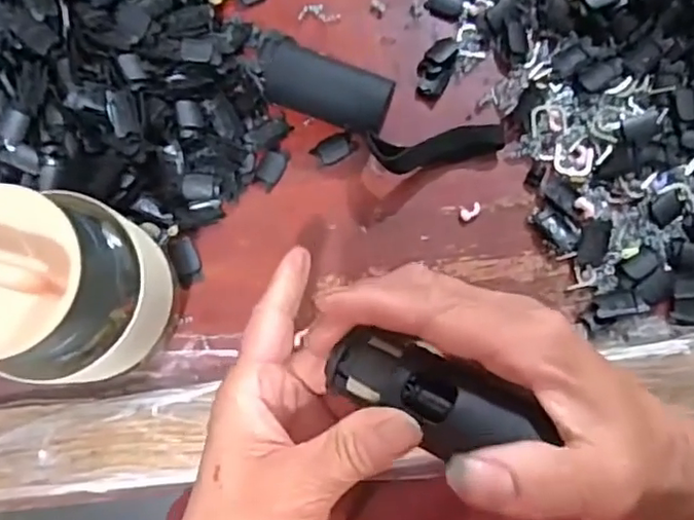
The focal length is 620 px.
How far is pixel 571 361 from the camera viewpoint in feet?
0.647

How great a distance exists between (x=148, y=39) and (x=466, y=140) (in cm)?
16.8

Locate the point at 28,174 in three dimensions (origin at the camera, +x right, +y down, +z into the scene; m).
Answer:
(-0.159, -0.043, 0.313)

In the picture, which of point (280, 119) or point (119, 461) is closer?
point (119, 461)

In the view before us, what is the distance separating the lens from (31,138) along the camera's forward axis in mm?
313

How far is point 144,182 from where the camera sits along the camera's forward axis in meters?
0.315

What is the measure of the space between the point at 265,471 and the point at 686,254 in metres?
0.232

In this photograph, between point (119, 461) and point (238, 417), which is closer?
point (238, 417)

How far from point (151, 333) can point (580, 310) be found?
208 millimetres

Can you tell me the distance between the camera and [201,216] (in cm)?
32.4

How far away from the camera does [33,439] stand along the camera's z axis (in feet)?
0.959

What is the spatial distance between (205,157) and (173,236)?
0.044m

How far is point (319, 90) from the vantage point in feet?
1.026

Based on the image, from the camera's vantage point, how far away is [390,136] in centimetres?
33.4

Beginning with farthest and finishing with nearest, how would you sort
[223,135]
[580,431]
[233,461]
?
[223,135]
[233,461]
[580,431]

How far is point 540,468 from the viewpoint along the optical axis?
0.561 feet

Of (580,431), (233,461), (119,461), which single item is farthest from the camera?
(119,461)

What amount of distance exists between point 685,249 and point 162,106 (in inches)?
10.55

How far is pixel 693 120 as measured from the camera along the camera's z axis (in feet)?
1.043

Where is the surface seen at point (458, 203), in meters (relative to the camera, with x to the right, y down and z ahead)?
(0.058, -0.029, 0.326)

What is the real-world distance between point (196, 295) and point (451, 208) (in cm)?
13.9

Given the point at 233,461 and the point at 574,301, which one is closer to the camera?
the point at 233,461

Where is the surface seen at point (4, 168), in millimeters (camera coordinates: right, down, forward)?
(-172, -46, 314)
